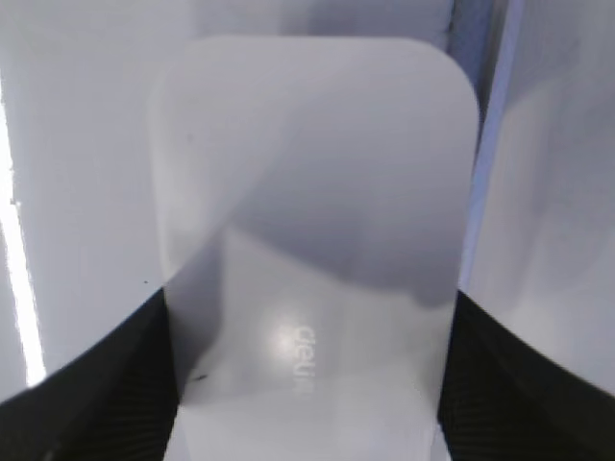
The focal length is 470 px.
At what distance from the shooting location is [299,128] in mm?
89

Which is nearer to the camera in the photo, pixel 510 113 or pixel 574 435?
pixel 574 435

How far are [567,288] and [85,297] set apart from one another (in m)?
0.159

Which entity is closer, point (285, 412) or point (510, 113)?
point (285, 412)

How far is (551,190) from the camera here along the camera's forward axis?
147mm

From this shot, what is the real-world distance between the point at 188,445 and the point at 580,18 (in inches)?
5.97

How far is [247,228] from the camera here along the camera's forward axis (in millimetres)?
97

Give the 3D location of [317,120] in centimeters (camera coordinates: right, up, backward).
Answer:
(0.1, 1.7, -8.9)

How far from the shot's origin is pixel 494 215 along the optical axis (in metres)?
0.150

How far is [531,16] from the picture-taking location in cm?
12.9

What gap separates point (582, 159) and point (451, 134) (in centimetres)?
7.8

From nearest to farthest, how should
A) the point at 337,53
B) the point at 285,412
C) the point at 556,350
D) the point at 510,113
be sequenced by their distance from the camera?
the point at 337,53
the point at 285,412
the point at 510,113
the point at 556,350

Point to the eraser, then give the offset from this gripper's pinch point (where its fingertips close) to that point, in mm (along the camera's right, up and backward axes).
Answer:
(313, 259), offset (2, 16, 22)

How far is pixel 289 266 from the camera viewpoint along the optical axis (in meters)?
0.100

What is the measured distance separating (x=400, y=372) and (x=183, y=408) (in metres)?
0.052

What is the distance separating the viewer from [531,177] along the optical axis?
0.478ft

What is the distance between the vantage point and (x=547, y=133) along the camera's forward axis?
0.462 ft

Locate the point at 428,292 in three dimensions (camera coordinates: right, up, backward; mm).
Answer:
(25, -17, -101)
